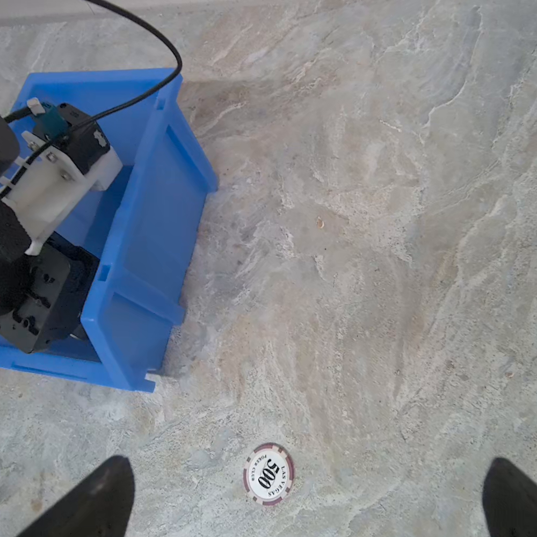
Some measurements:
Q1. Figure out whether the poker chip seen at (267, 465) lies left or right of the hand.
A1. Left, as far as I can tell.

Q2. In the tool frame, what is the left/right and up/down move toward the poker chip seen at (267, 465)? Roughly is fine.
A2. You'd move 3 centimetres left and 18 centimetres down.

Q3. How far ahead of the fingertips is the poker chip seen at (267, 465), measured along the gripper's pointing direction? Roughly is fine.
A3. Around 12 centimetres forward.

